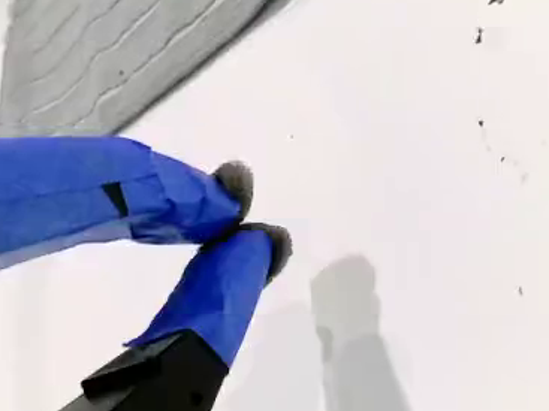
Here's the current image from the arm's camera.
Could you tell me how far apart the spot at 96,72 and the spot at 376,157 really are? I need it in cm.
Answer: 19.5
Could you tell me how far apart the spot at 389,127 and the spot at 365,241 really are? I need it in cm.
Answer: 2.8
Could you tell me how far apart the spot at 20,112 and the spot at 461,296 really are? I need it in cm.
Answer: 32.8
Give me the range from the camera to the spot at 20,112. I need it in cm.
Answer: 39.6
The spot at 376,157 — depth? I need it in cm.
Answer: 16.1
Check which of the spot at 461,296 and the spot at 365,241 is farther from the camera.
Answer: spot at 365,241
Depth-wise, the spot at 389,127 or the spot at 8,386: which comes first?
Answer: spot at 389,127
